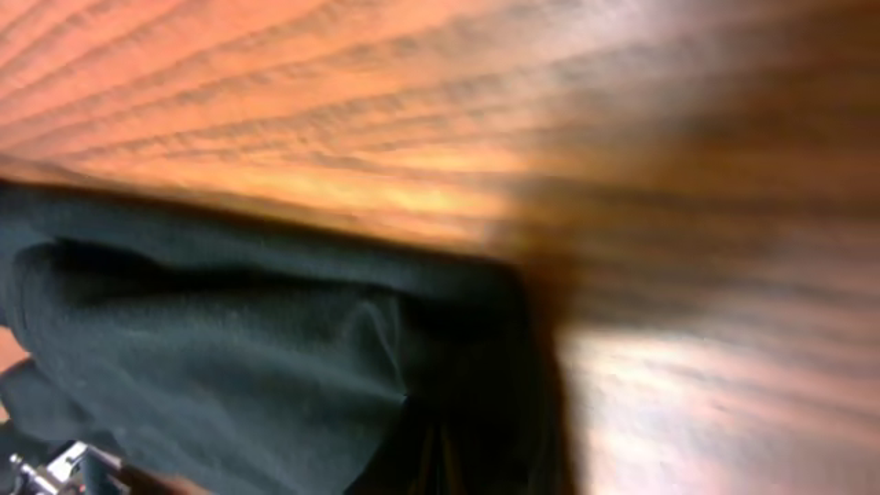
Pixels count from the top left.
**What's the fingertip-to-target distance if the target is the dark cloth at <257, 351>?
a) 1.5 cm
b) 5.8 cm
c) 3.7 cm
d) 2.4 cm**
b) 5.8 cm

